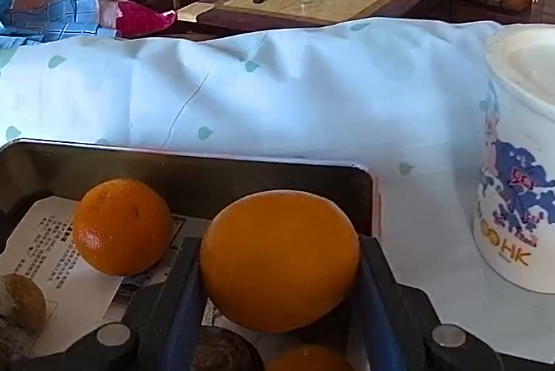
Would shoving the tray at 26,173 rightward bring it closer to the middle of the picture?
Yes
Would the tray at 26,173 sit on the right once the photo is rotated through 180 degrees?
Yes
